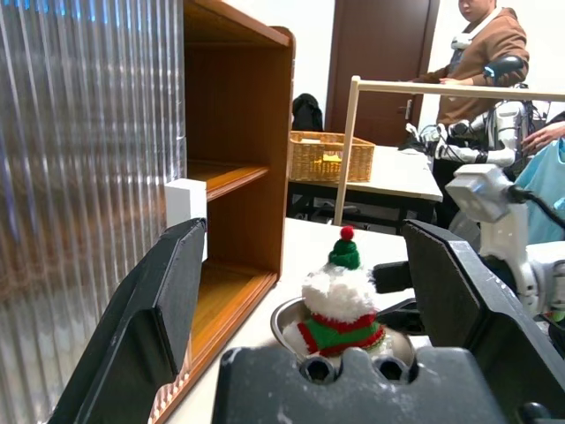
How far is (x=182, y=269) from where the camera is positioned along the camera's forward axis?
8.6cm

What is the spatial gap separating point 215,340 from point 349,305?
0.141m

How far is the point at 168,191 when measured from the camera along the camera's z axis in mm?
242

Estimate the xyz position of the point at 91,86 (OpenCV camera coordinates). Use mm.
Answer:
(-97, -64, 176)

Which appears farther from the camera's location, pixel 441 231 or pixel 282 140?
pixel 282 140

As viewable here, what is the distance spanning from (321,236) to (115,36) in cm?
59.1

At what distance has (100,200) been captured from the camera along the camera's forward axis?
0.629ft

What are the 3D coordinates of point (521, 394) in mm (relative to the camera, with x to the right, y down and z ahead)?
(46, 35, 65)

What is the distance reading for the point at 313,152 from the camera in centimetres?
119.1

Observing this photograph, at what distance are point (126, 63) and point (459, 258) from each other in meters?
0.198

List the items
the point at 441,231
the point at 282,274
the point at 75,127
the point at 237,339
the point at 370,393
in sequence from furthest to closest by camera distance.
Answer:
the point at 282,274, the point at 237,339, the point at 75,127, the point at 441,231, the point at 370,393

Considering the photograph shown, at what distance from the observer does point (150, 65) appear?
0.215 metres

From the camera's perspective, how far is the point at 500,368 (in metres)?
0.070

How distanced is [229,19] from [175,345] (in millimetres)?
286

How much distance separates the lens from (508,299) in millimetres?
71

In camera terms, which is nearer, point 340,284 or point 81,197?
point 81,197

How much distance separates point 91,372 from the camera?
6.1 cm
